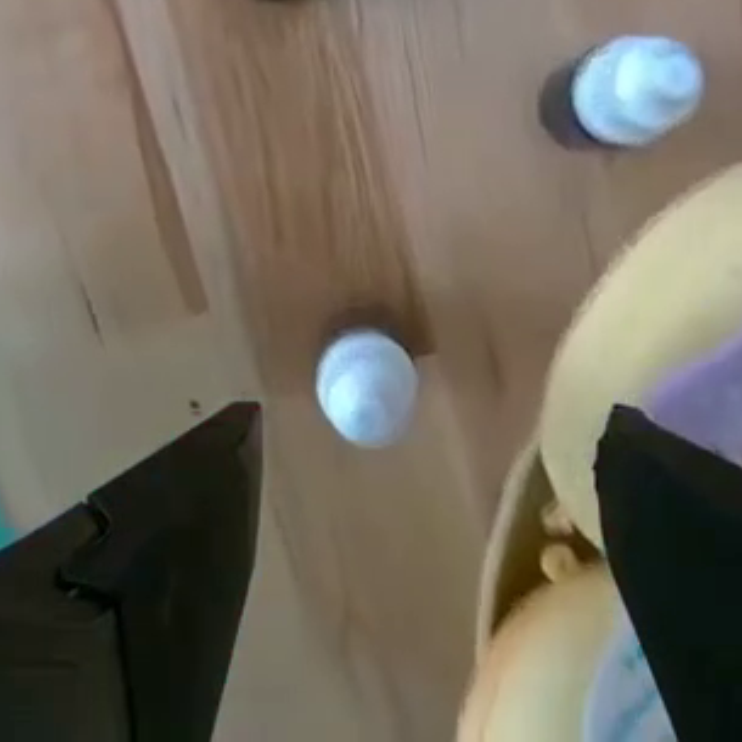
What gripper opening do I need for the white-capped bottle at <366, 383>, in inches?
0.7 in

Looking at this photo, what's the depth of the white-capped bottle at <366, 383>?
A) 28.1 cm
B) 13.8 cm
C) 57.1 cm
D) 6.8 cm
B

